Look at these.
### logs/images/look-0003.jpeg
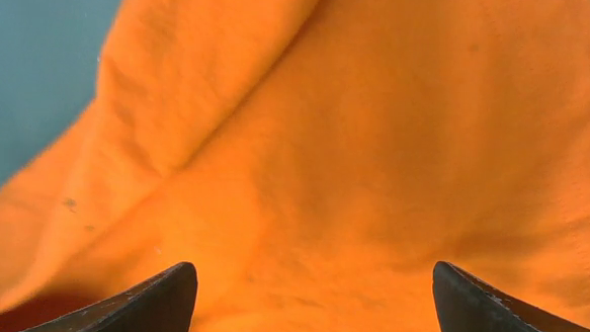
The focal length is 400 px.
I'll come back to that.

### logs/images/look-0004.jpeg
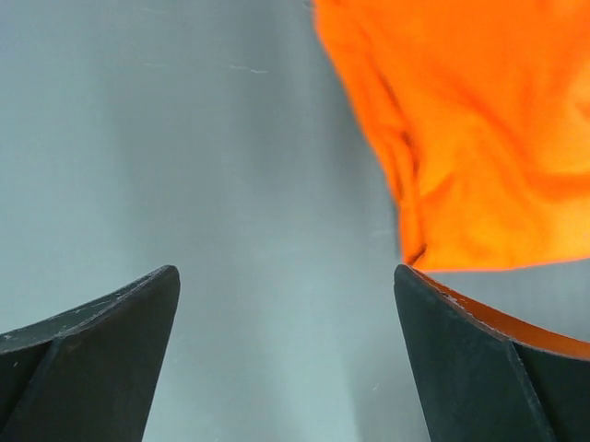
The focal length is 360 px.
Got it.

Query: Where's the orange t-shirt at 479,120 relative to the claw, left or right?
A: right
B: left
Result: A
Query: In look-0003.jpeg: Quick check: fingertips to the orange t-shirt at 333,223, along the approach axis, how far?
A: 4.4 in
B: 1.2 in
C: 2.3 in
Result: B
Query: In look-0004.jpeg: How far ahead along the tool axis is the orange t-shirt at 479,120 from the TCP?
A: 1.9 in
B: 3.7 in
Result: B
